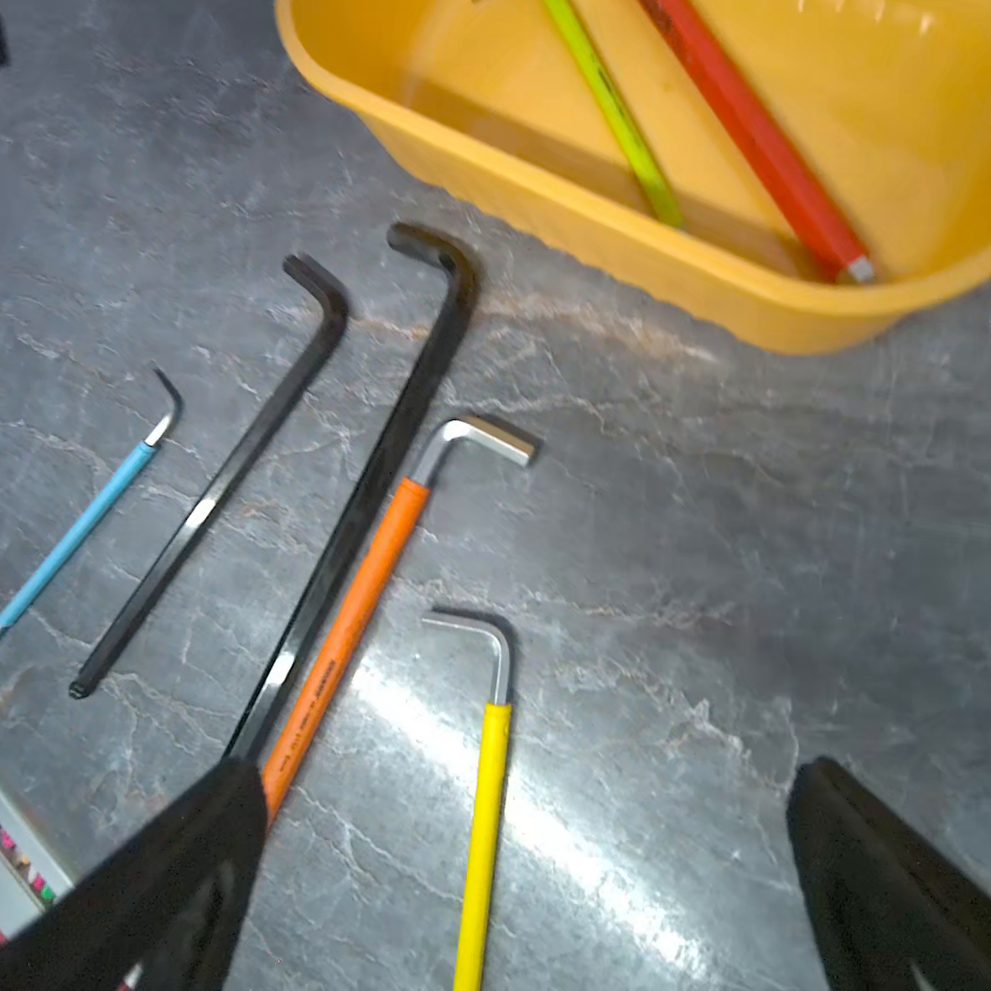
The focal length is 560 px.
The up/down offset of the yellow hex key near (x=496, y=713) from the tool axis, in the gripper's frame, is 7 centimeters down.
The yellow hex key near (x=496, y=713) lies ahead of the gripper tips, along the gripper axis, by 8 centimeters.
